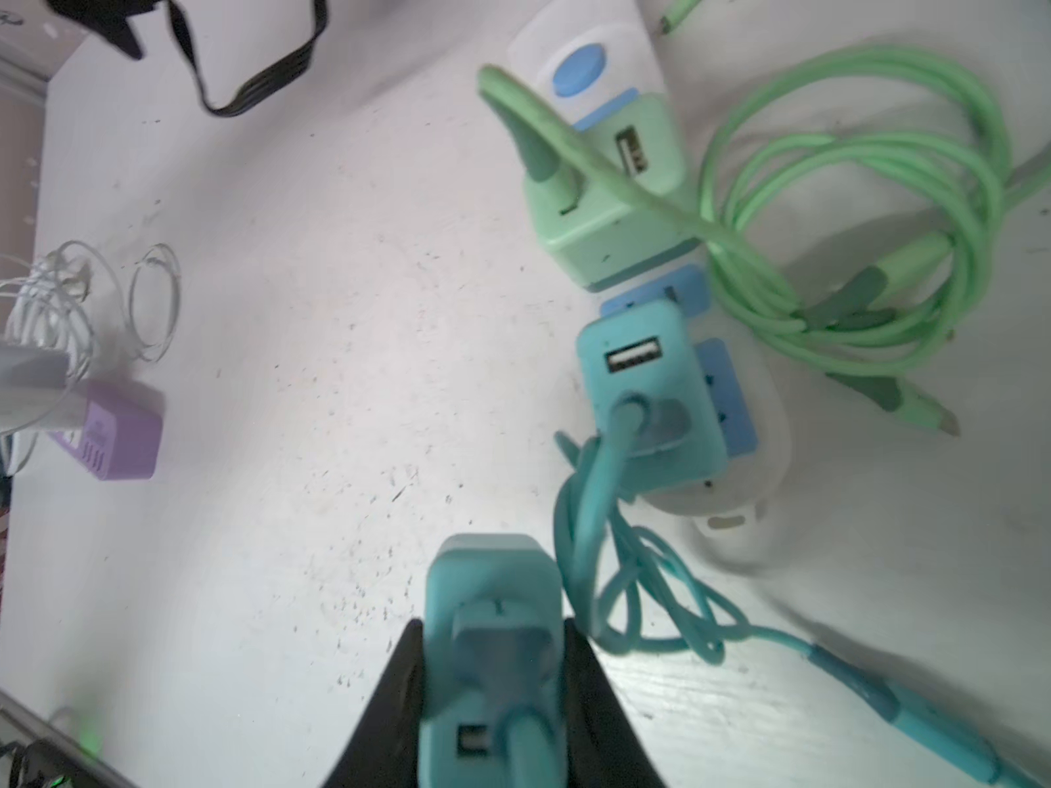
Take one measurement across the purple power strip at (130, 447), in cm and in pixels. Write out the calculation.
Actual span: about 6.6 cm
Edge pixels: (86, 415), (155, 466)
Apparent span = sqrt((155 - 86)^2 + (466 - 415)^2) = 86 px
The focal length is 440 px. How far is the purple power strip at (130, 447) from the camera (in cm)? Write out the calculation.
Distance from the camera = focal length * actual span / apparent span = 440 * 6.6 / 86 = 33.8 cm
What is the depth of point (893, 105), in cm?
14.2
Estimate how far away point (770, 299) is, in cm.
13.0
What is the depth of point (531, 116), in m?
0.082
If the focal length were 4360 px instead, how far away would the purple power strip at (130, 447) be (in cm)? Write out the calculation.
Distance from the camera = focal length * actual span / apparent span = 4360 * 6.6 / 86 = 334.6 cm
